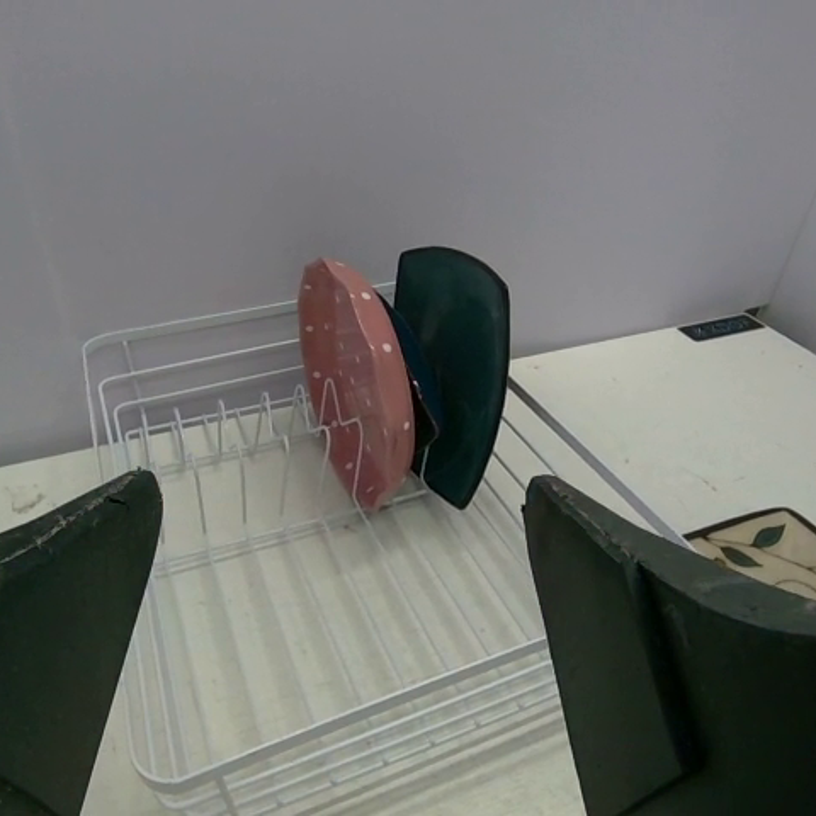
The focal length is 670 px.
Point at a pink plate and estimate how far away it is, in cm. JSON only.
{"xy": [359, 383], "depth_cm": 46.9}
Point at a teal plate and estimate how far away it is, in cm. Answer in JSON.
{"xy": [449, 296], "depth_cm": 49.8}
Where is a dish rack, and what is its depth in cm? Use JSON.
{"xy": [325, 646], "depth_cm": 44.8}
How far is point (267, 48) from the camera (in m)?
0.478
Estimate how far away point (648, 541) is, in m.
0.101
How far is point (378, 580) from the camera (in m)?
0.492
